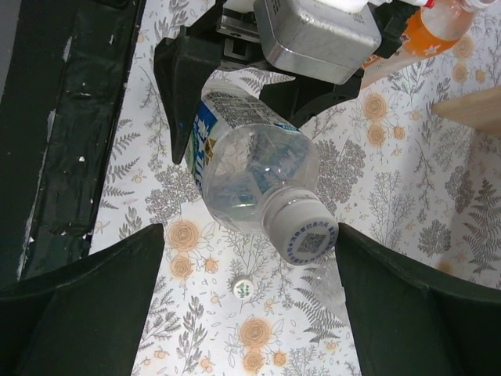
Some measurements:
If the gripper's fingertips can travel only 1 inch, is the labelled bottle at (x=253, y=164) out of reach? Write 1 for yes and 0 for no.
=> 1
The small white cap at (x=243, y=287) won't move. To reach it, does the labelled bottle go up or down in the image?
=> Down.
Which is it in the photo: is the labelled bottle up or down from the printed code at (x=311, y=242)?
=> Up.
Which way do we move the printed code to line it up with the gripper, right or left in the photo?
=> Left.
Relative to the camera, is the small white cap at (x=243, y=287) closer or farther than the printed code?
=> Farther.
